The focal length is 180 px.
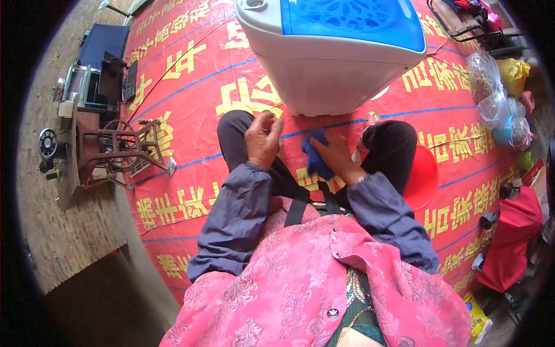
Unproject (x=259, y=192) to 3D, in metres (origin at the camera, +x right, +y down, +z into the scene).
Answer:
(-0.056, 0.033, 0.336)

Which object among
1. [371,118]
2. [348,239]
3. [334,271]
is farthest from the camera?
[371,118]

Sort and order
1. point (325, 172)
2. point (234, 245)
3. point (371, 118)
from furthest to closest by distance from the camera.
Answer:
point (371, 118)
point (325, 172)
point (234, 245)

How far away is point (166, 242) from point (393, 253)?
160.8 cm

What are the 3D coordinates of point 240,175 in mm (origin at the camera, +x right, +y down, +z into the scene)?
(-92, 1, 328)

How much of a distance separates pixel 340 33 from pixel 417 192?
2.457 ft

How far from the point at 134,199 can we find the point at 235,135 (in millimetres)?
1474

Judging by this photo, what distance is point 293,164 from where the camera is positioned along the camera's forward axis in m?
0.969

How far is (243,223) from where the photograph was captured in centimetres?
32.8

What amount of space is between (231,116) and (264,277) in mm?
420

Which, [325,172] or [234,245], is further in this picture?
[325,172]

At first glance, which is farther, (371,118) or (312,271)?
(371,118)

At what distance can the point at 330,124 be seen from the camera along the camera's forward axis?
97.8cm

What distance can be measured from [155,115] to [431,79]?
2043mm

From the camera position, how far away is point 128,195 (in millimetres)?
1152

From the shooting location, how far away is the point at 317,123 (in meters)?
0.986

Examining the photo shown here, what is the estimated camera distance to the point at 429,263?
0.610ft

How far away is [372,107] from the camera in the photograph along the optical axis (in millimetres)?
888

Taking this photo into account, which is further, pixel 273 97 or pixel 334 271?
pixel 273 97

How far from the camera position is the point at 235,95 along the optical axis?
3.106 feet

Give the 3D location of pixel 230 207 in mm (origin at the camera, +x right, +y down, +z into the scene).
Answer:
(-111, 60, 326)

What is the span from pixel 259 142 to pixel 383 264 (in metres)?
0.301

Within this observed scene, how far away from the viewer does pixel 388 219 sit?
0.952 feet
